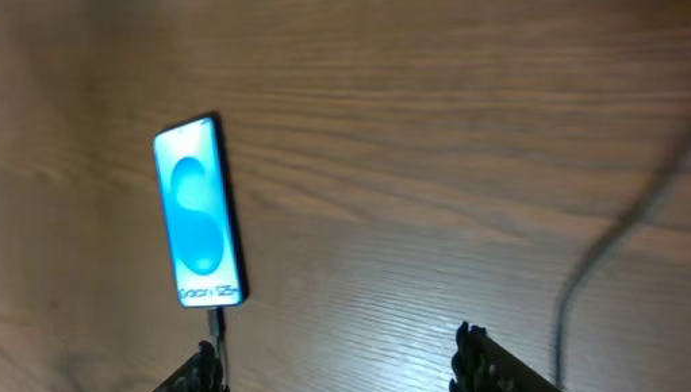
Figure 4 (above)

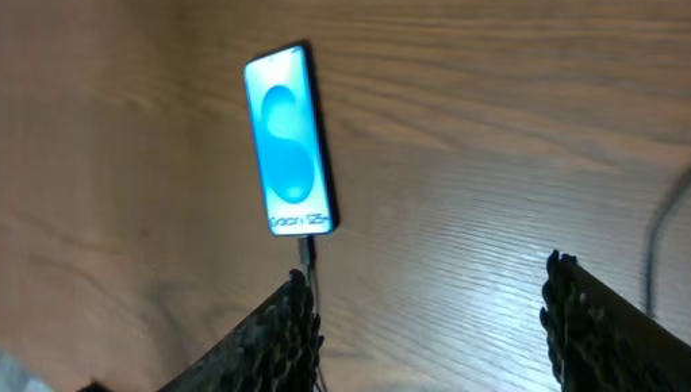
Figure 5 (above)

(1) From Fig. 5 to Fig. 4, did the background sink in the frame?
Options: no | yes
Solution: yes
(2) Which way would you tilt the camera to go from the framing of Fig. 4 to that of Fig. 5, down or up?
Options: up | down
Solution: down
